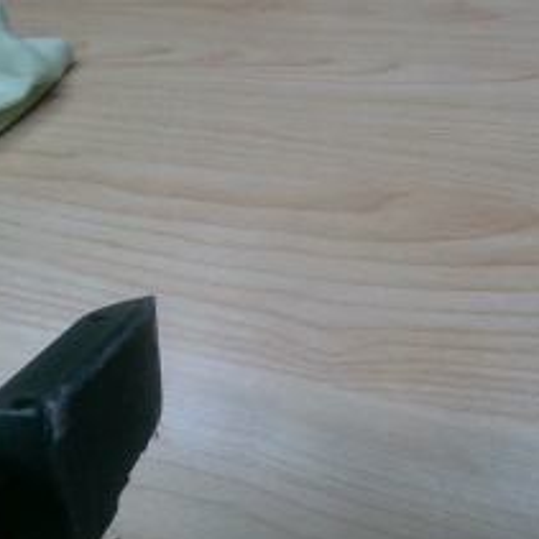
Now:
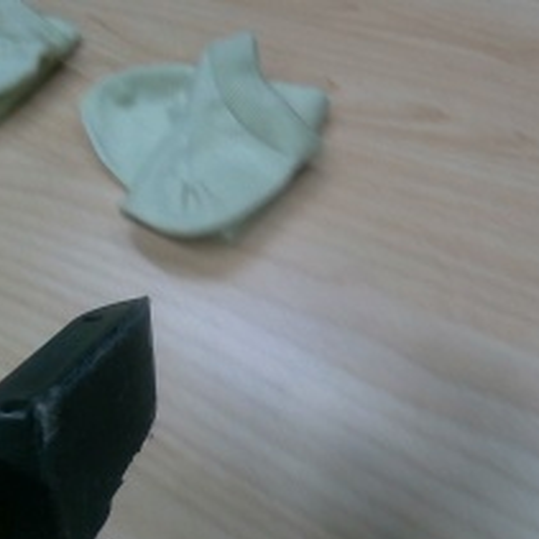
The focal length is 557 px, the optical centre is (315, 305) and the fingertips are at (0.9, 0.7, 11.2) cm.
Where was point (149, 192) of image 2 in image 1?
out of view
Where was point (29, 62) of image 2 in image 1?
out of view
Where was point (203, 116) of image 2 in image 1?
out of view
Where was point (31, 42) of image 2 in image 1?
out of view
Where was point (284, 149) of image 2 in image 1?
[24, 73]
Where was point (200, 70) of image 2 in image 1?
out of view
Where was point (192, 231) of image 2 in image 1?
out of view
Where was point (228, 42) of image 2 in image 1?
out of view
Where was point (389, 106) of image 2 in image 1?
[128, 49]
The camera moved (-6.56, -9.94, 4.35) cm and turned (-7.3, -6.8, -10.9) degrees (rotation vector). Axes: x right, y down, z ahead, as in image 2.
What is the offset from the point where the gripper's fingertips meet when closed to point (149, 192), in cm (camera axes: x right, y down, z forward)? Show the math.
Match in image 1: out of view, so can't triangulate
Depth ≈ 19.2 cm
Right of the camera = (x - centre x) × depth / focal length = (149 - 315) × 19.2 / 557 = -5.7 cm
Down from the camera = (y - centre y) × depth / focal length = (192 - 305) × 19.2 / 557 = -3.9 cm
From the fingertips = (right, down, depth) - fingertips = (-5.7, -3.9, 19.2) - (0.9, 0.7, 11.2) = (-6.6, -4.6, 8.0) cm
Between the fingers? no
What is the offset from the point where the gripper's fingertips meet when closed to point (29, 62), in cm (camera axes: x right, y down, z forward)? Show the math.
Match in image 1: out of view, so can't triangulate
Depth ≈ 23.3 cm
Right of the camera ≈ -12.1 cm
Down from the camera ≈ -10.3 cm
From the fingertips = (right, down, depth) - fingertips = (-12.1, -10.3, 23.3) - (0.9, 0.7, 11.2) = (-13.0, -11.0, 12.1) cm
Between the fingers? no
